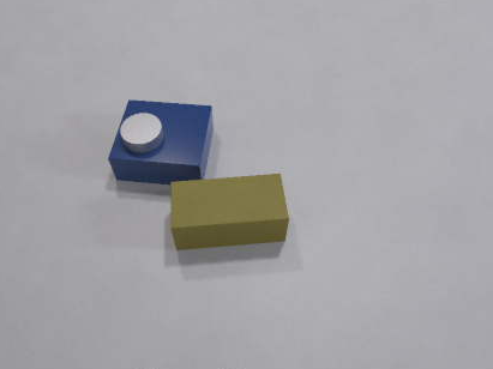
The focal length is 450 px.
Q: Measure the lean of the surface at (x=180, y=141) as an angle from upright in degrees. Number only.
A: 90
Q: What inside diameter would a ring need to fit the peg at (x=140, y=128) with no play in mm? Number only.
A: 40
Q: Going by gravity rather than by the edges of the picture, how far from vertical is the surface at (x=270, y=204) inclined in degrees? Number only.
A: 90
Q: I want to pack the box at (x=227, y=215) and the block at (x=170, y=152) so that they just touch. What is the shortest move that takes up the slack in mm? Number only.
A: 19
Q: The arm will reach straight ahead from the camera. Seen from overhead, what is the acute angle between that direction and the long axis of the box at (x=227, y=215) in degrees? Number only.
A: 83
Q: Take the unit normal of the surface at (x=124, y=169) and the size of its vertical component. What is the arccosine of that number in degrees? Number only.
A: 90
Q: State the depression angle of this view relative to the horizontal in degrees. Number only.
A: 56
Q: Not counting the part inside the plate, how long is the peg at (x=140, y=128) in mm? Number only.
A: 14
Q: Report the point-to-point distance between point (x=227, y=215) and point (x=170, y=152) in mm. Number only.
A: 92
